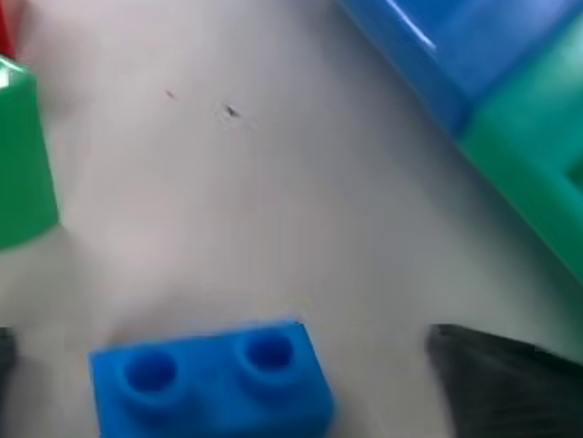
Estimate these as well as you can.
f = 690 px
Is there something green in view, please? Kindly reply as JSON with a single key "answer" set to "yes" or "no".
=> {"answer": "yes"}
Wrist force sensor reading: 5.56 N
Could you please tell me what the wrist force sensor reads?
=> It reads 5.56 N.
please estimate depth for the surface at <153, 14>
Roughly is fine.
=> 16 cm
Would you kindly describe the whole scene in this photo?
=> This is a slightly blurry close-up of a pale grey surface with a few small dark marks on it. A blue block with two hollow studs is at the bottom, a green object and a bit of something red are at the left edge, and larger blue and green objects fill the upper right. Dark gripper fingers show at the lower left and lower right edges.
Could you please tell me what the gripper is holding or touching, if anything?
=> The gripper doesn't appear to be holding anything, though a block sits between its fingers.
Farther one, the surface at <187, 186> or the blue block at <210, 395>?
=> The surface at <187, 186>
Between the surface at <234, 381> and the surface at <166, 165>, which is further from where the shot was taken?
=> The surface at <166, 165>
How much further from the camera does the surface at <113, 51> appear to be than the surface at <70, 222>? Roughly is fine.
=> 3 cm
